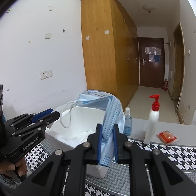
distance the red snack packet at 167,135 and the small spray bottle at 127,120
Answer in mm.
It's about 190 mm.
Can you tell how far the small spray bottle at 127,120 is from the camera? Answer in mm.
Somewhere near 348 mm.
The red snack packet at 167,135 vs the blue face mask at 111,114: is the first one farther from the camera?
yep
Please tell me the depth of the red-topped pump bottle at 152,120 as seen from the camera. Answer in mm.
That's 259 mm.
